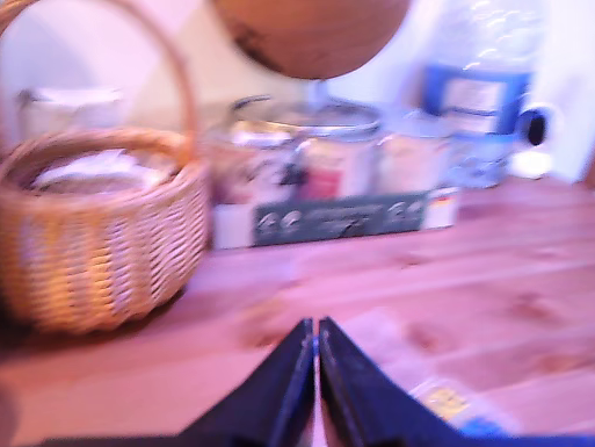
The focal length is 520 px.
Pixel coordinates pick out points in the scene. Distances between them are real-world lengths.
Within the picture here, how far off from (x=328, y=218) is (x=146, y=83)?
0.317 meters

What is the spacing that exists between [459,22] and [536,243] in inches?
12.90

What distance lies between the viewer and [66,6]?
63.4 centimetres

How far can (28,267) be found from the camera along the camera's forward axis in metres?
0.383

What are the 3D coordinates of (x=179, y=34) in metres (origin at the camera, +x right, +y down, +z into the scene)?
(-0.152, -0.243, 0.675)

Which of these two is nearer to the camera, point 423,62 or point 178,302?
point 178,302

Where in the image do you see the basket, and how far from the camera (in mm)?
(92,237), 380 mm

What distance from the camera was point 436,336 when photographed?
45.1 centimetres

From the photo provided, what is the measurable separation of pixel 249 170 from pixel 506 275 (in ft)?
0.958

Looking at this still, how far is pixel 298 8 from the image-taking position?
1.934 feet

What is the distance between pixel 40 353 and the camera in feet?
1.308

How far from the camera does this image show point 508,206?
2.423 ft

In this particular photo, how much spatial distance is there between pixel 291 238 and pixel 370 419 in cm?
51.6

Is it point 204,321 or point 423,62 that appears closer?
point 204,321

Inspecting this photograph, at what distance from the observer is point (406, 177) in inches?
24.77

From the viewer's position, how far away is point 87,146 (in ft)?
1.663

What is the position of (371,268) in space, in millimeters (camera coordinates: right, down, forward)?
(78, 47, 549)

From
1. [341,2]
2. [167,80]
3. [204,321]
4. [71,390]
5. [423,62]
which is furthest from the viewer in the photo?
[423,62]
